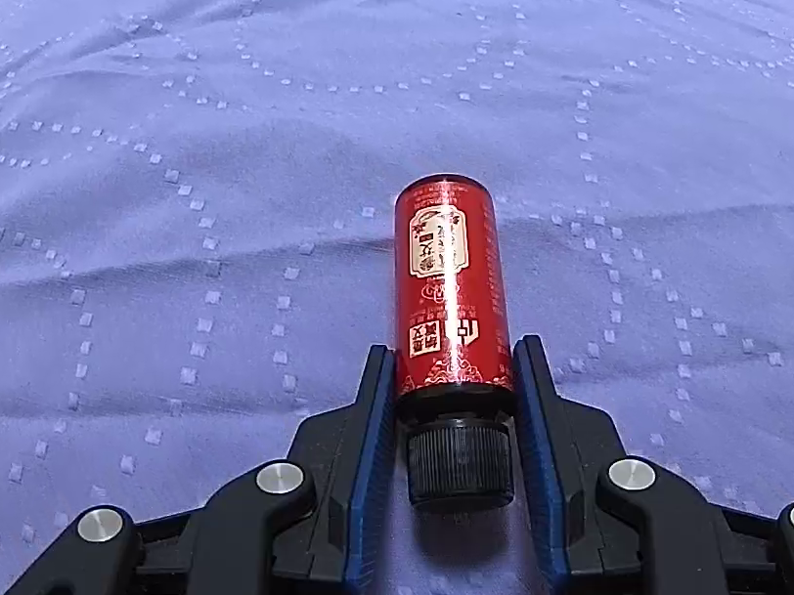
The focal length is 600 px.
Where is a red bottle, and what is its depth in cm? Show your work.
Pixel: (453, 332)
Edges: (396, 343), (508, 343)
Apparent size = 508 - 396 = 112 px
Physical size: about 2.2 cm
Depth = focal length * physical size / apparent size = 600 * 2.2 / 112 = 11.8 cm
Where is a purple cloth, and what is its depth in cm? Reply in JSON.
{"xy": [51, 239], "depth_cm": 14.4}
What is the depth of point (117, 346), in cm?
12.7
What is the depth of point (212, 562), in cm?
5.8
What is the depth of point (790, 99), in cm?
22.5
